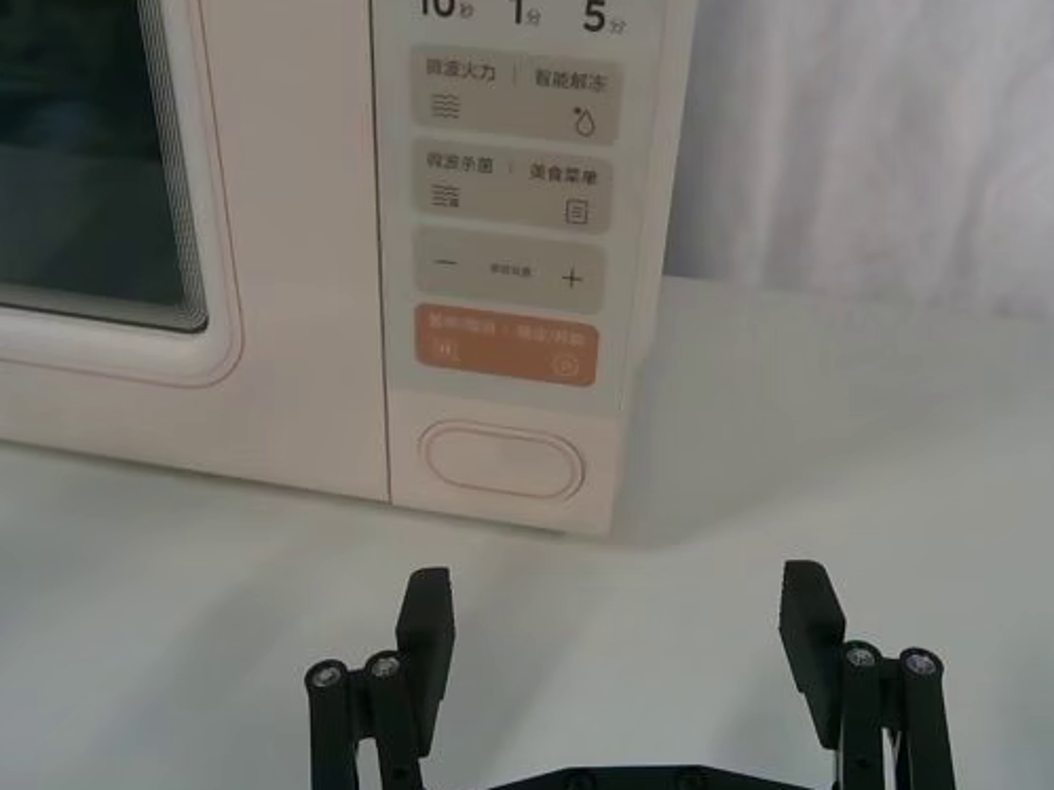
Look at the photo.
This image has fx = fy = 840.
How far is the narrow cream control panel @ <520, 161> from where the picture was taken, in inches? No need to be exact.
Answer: Close to 9 in.
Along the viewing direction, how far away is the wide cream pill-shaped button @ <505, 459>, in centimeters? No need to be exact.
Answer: It's about 28 cm away.
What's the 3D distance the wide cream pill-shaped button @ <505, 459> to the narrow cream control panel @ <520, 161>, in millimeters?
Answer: 105 mm
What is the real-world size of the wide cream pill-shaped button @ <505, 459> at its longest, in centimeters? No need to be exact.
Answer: 6 cm end to end.
